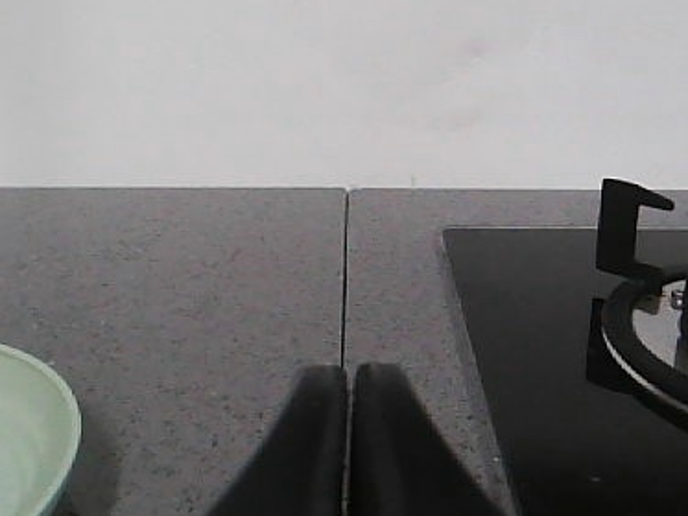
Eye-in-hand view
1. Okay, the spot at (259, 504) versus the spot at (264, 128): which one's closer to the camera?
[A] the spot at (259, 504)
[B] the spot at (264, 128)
A
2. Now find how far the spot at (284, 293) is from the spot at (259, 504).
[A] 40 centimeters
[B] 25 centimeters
A
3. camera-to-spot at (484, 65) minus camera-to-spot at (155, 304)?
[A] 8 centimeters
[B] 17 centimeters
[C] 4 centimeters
B
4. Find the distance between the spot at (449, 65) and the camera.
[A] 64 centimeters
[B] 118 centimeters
A
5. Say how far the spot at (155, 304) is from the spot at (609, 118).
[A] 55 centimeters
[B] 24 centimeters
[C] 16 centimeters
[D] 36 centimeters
D
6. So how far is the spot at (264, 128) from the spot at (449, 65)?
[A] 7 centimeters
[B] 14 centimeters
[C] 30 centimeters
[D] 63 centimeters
B
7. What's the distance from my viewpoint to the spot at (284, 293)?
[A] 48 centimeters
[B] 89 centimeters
A
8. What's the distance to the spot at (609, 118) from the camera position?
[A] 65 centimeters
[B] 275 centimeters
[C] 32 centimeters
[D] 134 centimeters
A
